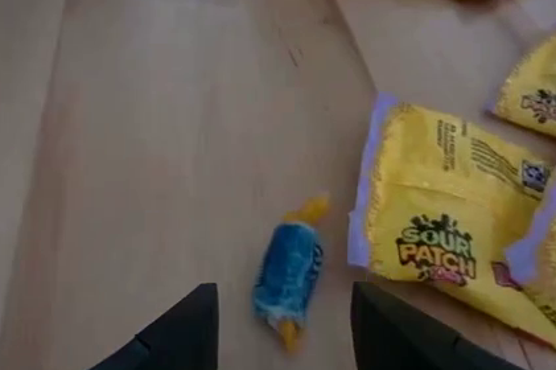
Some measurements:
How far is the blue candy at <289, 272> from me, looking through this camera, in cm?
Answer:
12.0 cm
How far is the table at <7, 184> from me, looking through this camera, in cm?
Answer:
15.3 cm
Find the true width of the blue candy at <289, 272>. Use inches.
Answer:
0.7 in
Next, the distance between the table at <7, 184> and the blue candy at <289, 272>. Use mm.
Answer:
106 mm
